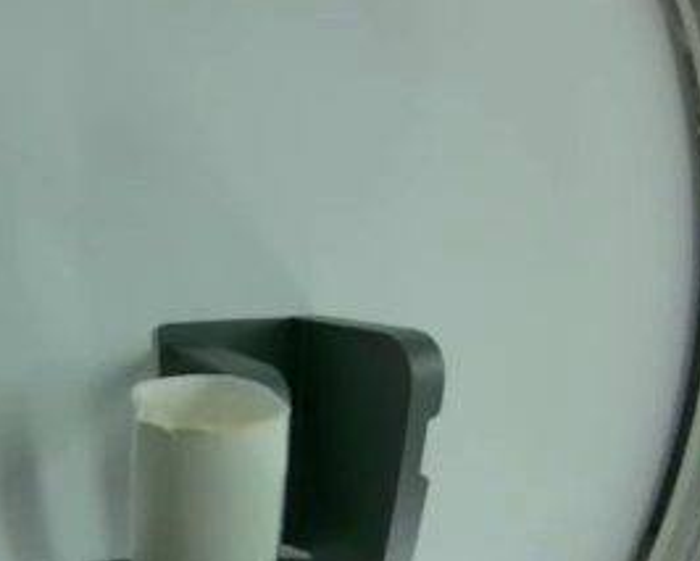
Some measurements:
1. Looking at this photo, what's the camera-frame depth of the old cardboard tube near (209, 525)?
6.8 centimetres.
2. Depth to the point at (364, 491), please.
16.6 centimetres.
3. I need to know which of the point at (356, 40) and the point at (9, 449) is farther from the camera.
The point at (356, 40).
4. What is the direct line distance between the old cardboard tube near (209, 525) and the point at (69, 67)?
20.6 centimetres.
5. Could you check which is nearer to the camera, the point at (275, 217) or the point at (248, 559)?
The point at (248, 559).
